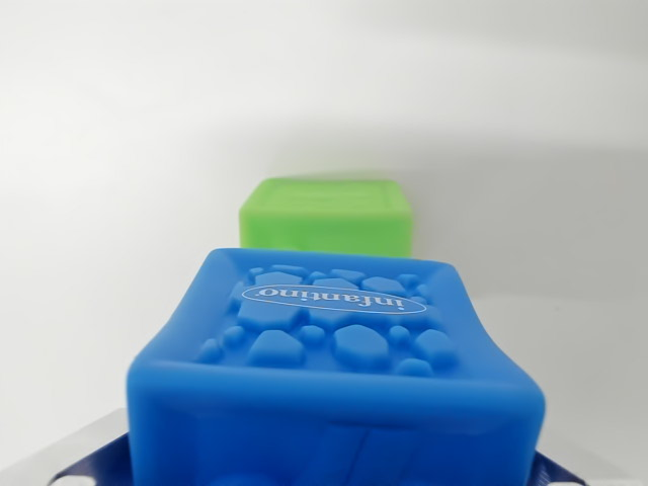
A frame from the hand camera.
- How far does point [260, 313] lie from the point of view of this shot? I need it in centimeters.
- 8.3 centimeters.
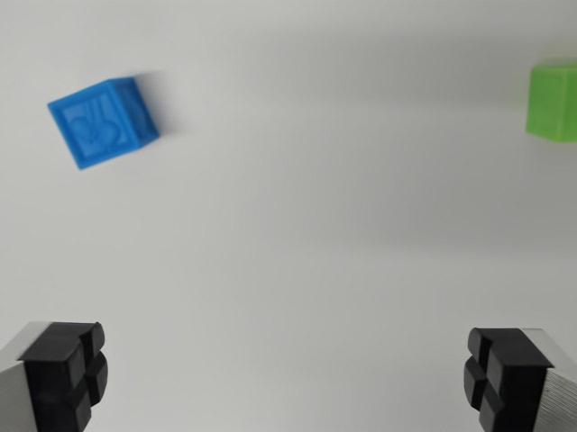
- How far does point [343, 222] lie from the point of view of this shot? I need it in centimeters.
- 42.5 centimeters.
